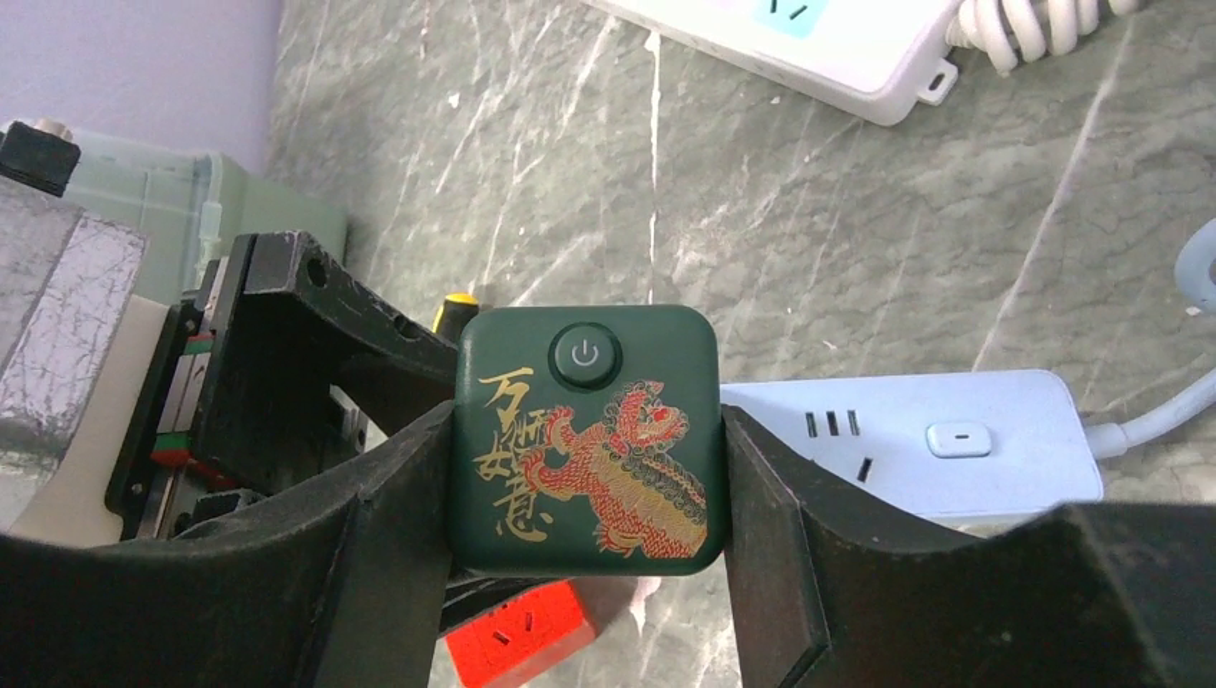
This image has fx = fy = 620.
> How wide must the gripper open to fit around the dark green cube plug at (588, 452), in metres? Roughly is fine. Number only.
0.06
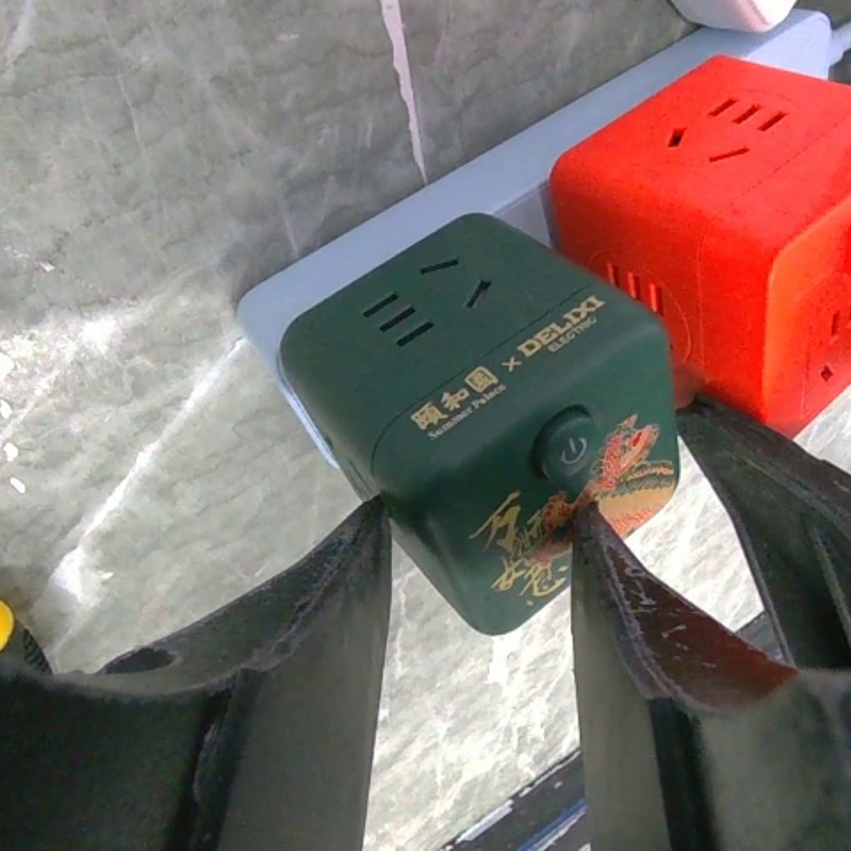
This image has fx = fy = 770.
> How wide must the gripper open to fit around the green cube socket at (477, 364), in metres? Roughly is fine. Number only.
0.05
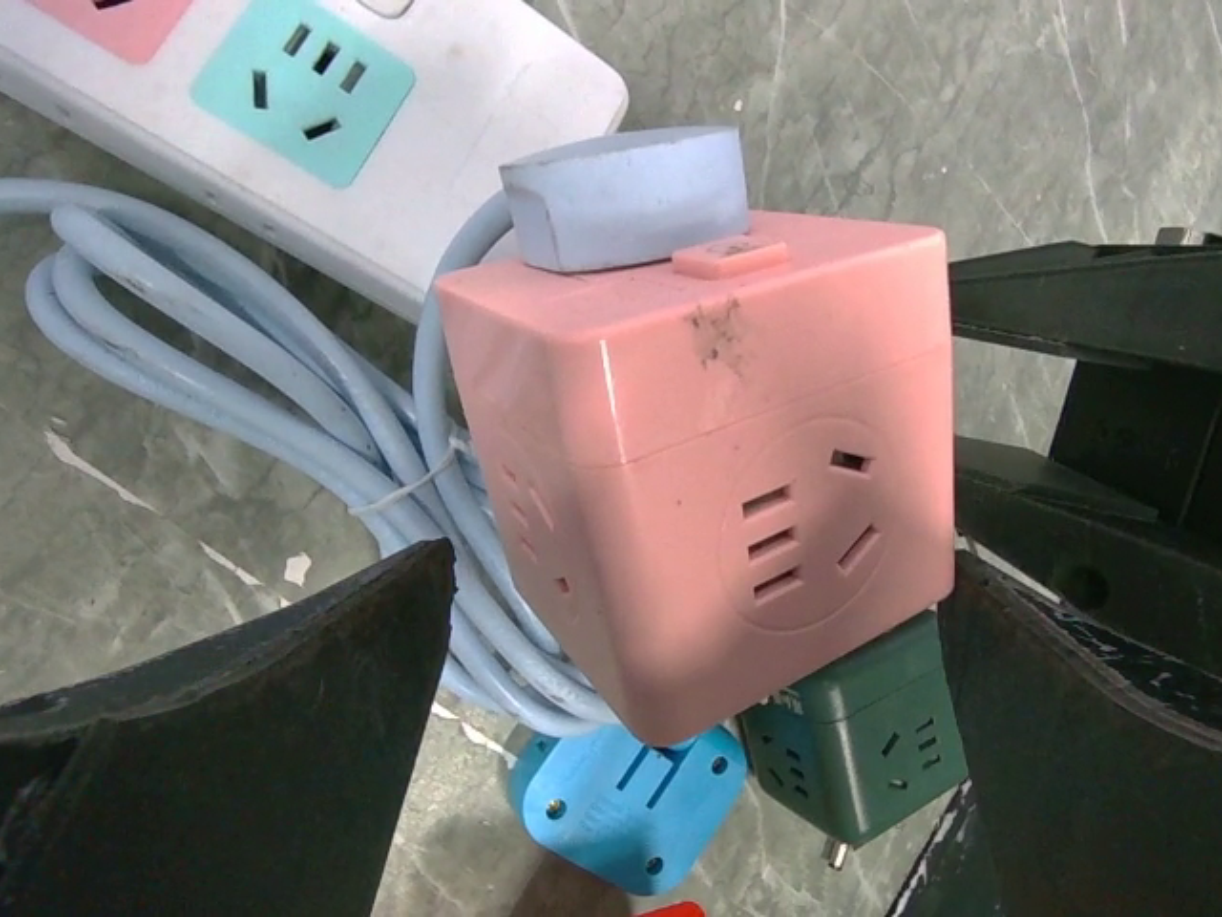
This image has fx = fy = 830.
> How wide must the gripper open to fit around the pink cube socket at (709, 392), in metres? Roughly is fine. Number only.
0.07
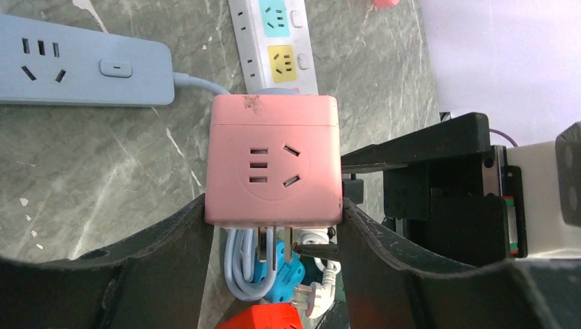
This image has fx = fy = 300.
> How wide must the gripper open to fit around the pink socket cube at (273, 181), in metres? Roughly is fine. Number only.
0.05
